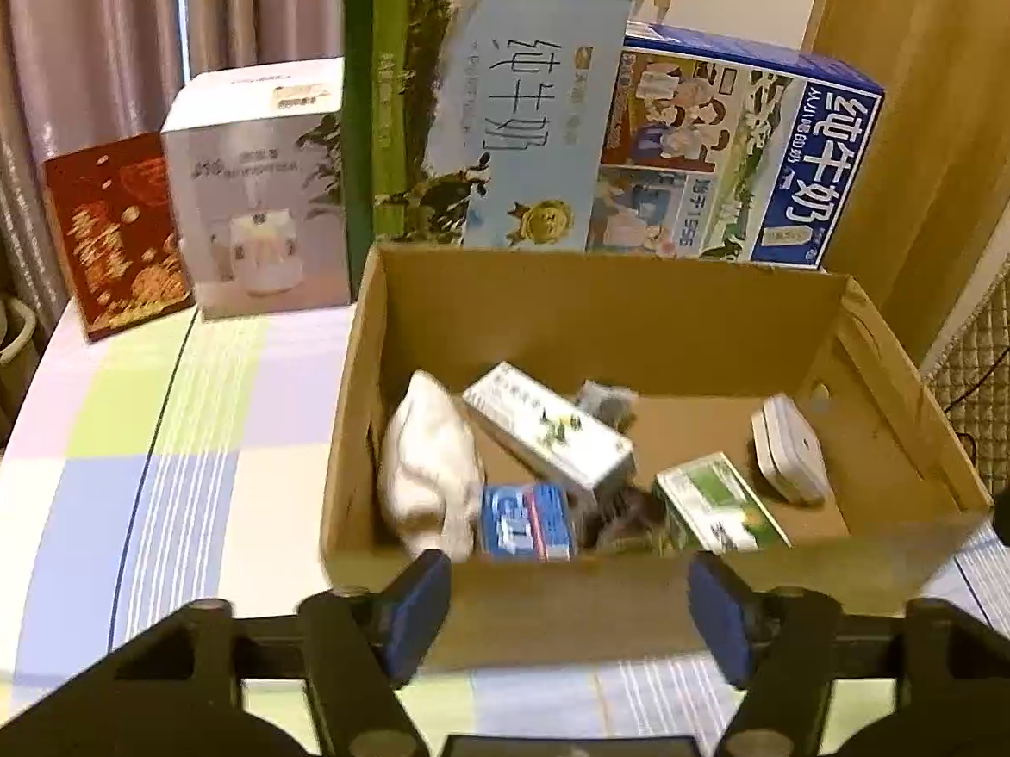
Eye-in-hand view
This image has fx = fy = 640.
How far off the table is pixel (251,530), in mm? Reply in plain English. It's 0 mm up.
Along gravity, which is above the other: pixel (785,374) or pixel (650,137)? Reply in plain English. Pixel (650,137) is higher.
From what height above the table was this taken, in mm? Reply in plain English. It's 344 mm up.
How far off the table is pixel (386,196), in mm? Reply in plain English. Its height is 101 mm.
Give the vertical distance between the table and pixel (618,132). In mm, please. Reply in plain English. It's 137 mm up.
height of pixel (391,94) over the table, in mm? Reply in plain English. It's 185 mm up.
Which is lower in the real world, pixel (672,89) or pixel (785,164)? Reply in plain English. Pixel (785,164) is lower.
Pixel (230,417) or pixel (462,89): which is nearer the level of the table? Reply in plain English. It's pixel (230,417).
